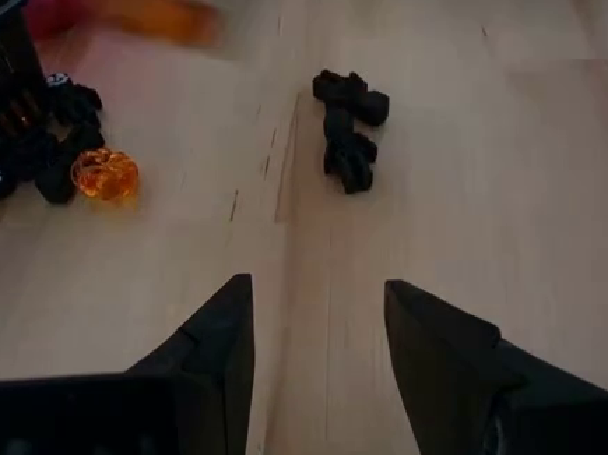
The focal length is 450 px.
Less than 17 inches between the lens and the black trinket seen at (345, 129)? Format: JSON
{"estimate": true}
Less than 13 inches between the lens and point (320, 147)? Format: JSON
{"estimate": true}
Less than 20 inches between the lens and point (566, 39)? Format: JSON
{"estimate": true}
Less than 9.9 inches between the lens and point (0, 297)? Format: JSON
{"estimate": true}
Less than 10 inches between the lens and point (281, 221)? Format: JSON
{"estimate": true}
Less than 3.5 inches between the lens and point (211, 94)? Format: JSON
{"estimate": false}
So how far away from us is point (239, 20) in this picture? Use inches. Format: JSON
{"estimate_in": 9.1}
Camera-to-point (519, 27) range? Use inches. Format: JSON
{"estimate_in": 8.4}
